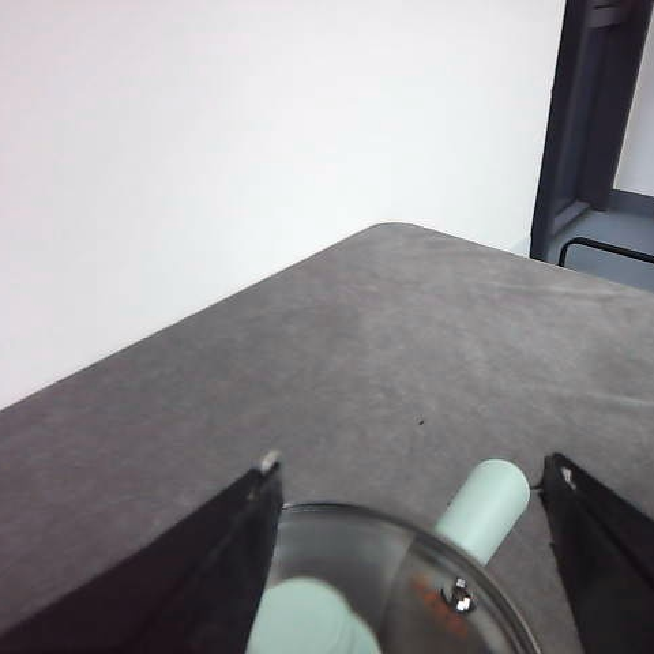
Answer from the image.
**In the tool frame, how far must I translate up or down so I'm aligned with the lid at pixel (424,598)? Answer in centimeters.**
You'd move 11.3 cm down.

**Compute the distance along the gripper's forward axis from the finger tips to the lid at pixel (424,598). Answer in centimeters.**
I'd say 8.4 cm.

